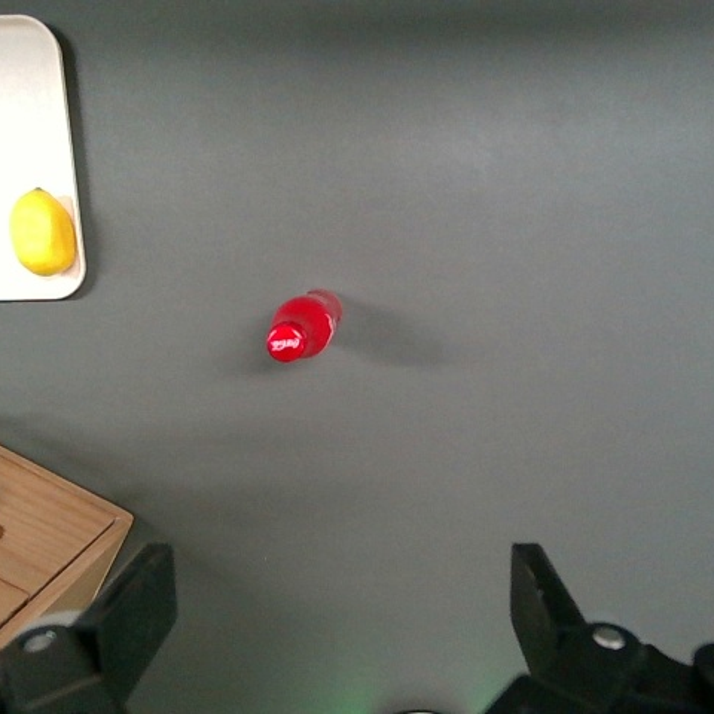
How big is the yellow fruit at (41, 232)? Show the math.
Real size ~ 7.8 cm
Opposite edges: (29, 193), (55, 273)
Size in pixels = sqrt((55 - 29)**2 + (273 - 193)**2) = 84 px
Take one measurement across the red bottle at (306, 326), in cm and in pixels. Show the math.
Real size ~ 4.9 cm
Opposite edges: (275, 313), (331, 338)
Size in pixels = sqrt((331 - 275)**2 + (338 - 313)**2) = 61 px
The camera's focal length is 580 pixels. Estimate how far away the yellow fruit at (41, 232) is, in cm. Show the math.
Distance = focal length * real size / size in pixels = 580 * 7.8 / 84 = 53.9 cm
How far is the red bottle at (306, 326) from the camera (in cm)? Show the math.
Distance = focal length * real size / size in pixels = 580 * 4.9 / 61 = 46.6 cm
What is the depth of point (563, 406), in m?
0.61
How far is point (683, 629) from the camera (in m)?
0.66
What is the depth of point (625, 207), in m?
0.58
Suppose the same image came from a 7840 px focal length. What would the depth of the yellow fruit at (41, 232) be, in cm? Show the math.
Distance = focal length * real size / size in pixels = 7840 * 7.8 / 84 = 728.0 cm
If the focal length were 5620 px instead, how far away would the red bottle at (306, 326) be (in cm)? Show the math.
Distance = focal length * real size / size in pixels = 5620 * 4.9 / 61 = 451.4 cm
